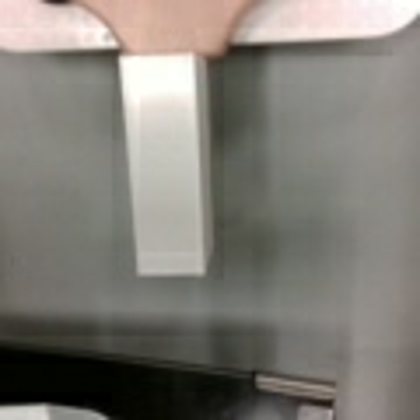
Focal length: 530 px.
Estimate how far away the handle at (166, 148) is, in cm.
14.2
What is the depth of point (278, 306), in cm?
23.0
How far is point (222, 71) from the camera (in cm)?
21.1
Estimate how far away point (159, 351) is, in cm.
24.0
